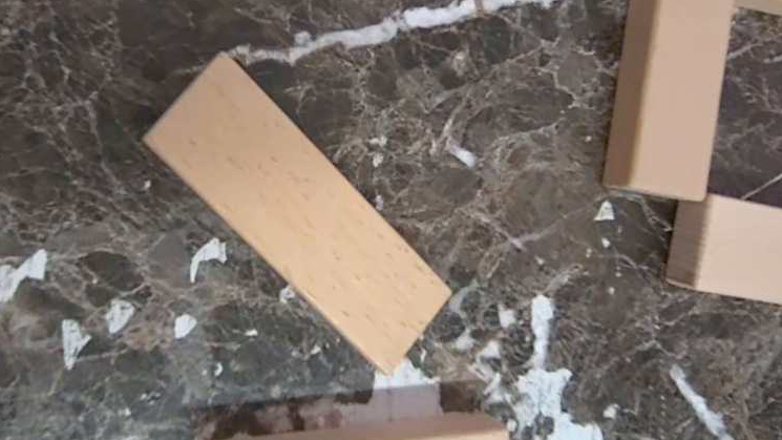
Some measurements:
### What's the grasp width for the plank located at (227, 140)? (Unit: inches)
1.1

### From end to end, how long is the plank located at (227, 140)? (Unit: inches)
3.5

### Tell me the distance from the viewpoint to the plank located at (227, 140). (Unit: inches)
7.1

